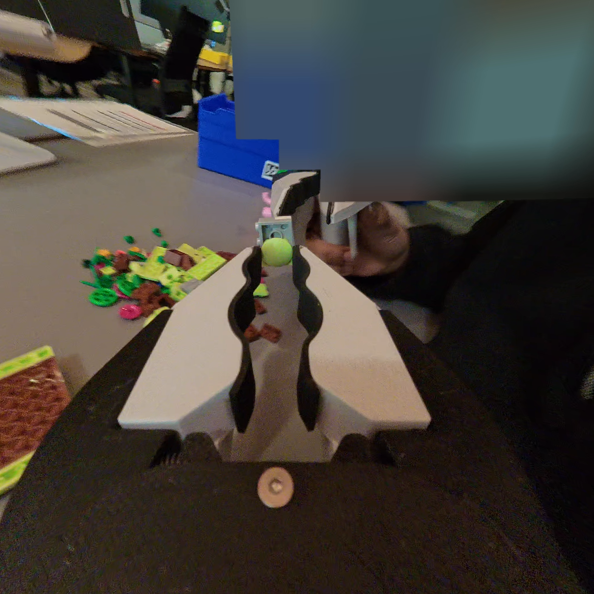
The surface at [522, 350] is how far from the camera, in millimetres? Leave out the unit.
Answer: 219
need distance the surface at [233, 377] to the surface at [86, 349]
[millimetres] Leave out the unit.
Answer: 171
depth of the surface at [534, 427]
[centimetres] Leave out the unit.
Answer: 18.7
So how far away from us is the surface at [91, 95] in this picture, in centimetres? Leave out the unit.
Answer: 264.8
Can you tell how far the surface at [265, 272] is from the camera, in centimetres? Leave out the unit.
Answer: 31.9
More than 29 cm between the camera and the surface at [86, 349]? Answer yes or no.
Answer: no
